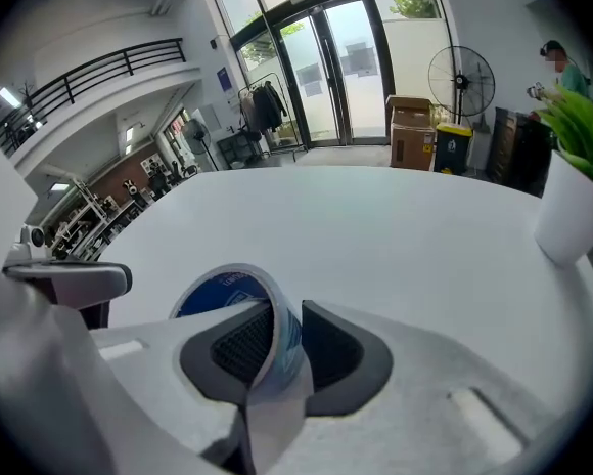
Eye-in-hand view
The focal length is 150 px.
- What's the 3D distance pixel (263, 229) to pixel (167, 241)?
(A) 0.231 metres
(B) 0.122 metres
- (A) 0.231 metres
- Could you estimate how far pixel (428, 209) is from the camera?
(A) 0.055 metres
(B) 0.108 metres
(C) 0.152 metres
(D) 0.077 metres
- (C) 0.152 metres
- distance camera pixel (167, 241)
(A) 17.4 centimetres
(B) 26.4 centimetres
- (B) 26.4 centimetres
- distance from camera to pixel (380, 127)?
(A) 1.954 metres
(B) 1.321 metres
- (A) 1.954 metres
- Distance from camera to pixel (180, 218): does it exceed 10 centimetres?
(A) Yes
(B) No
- (A) Yes
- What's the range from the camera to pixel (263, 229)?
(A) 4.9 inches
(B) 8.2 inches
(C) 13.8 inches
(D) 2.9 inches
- (B) 8.2 inches
